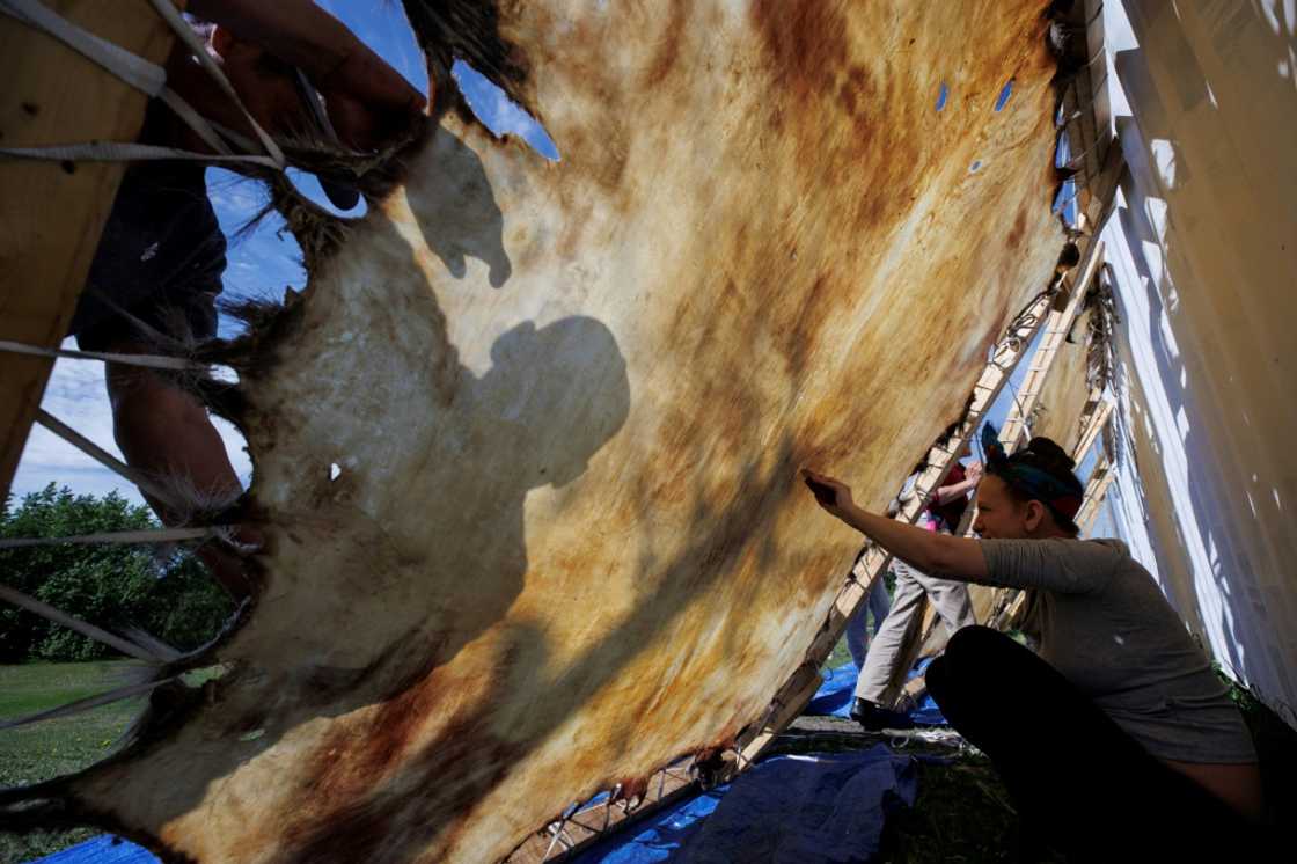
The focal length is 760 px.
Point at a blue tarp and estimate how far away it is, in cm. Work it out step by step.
Pixel: (845, 689)
Edge pixels: (818, 690), (940, 710)
Size in the image = √((940 − 818)² + (710 − 690)²) = 124 px
Physical size ≈ 56.4 cm
Depth = focal length × physical size / size in the image = 760 × 56.4 / 124 = 345.7 cm
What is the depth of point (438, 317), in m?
0.93
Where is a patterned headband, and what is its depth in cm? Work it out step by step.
Pixel: (1031, 477)
Edge pixels: (982, 444), (1078, 510)
Size in the image = √((1078 − 982)² + (510 − 444)²) = 116 px
Physical size ≈ 23.4 cm
Depth = focal length × physical size / size in the image = 760 × 23.4 / 116 = 153.3 cm
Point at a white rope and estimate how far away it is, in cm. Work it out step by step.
Pixel: (105, 458)
Edge pixels: (36, 412), (183, 509)
Size in the image = √((183 − 36)² + (509 − 412)²) = 176 px
Physical size ≈ 18.9 cm
Depth = focal length × physical size / size in the image = 760 × 18.9 / 176 = 81.6 cm
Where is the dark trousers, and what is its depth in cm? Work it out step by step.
Pixel: (1078, 762)
Edge pixels: (936, 660), (1241, 861)
Size in the image = √((1241 − 936)² + (861 − 660)²) = 365 px
Physical size ≈ 67.6 cm
Depth = focal length × physical size / size in the image = 760 × 67.6 / 365 = 140.8 cm
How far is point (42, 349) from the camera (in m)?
0.74
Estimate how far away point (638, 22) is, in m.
0.97
